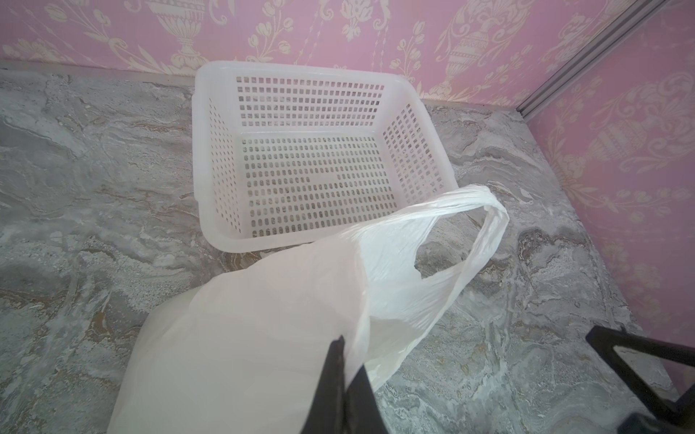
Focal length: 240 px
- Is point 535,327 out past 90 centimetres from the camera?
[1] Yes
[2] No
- [2]
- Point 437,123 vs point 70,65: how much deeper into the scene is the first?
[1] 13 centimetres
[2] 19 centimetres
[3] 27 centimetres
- [2]
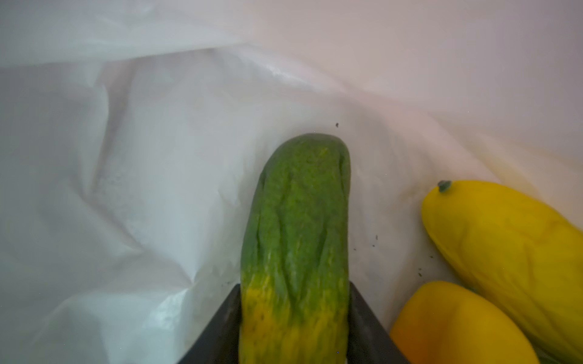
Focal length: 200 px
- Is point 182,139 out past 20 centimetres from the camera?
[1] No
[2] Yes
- [1]
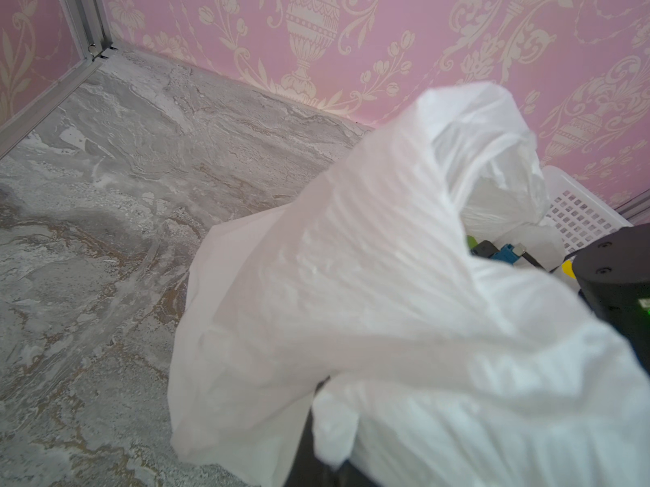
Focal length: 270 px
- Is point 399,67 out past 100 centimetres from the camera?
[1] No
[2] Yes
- [1]
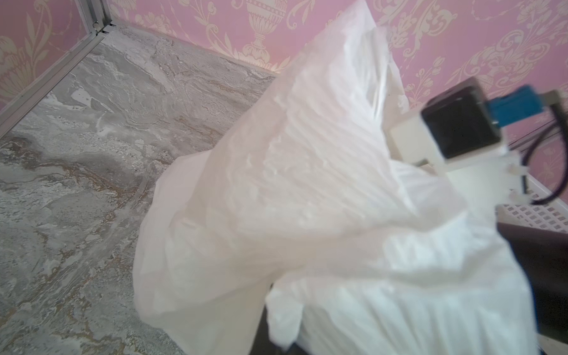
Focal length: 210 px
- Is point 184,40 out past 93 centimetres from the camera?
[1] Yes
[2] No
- [2]
